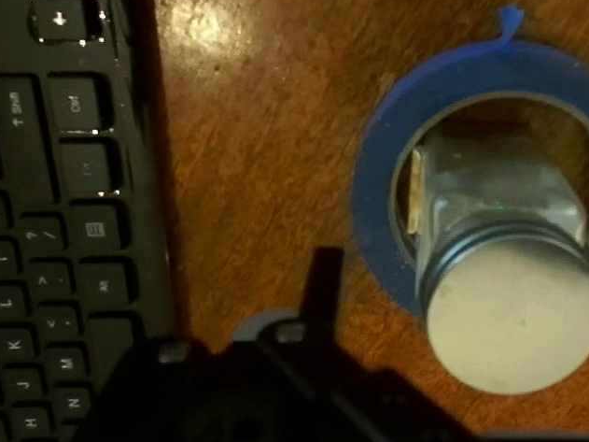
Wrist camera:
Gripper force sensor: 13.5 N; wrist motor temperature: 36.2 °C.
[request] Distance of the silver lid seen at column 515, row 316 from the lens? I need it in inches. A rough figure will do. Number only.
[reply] 6
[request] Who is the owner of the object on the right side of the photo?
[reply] The owner cannot be determined.
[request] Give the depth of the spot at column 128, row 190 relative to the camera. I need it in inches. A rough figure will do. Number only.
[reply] 10
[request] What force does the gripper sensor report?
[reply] The gripper force sensor reports 13.5 N.
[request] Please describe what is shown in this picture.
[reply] The picture shows a black keyboard on a brown surface, a clear jar with a pale metallic lid beside a roll of blue tape, and dark gripper parts at the bottom edge.
